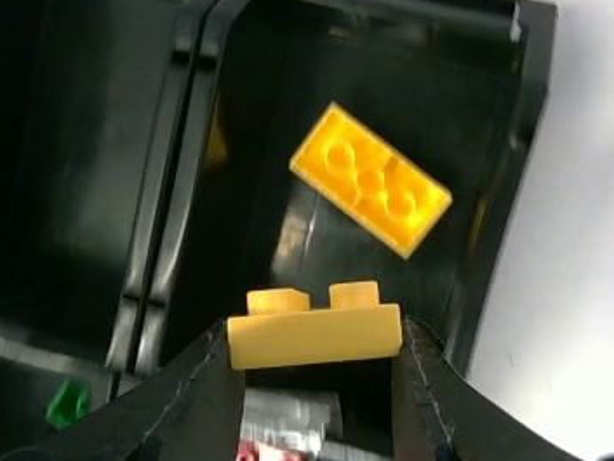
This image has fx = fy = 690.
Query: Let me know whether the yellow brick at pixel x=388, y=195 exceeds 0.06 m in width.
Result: Nope
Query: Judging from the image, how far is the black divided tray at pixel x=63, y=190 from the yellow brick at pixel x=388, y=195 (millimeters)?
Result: 163 mm
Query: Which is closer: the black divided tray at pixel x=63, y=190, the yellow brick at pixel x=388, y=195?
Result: The yellow brick
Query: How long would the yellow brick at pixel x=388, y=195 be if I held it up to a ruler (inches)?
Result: 2.5 in
